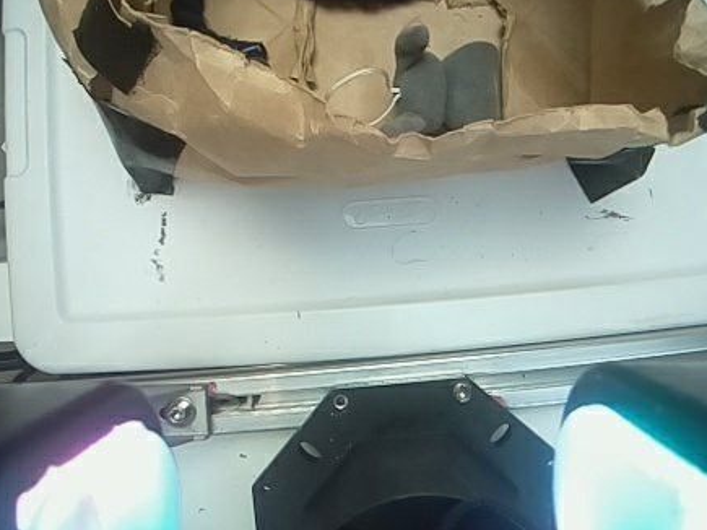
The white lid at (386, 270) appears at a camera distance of 28cm.
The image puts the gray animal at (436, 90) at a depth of 24cm.
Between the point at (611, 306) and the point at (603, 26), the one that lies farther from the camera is the point at (611, 306).
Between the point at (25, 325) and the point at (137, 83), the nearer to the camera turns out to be the point at (137, 83).
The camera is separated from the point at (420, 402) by 26cm.
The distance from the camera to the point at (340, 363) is 28cm.
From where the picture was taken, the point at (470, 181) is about 28cm away.
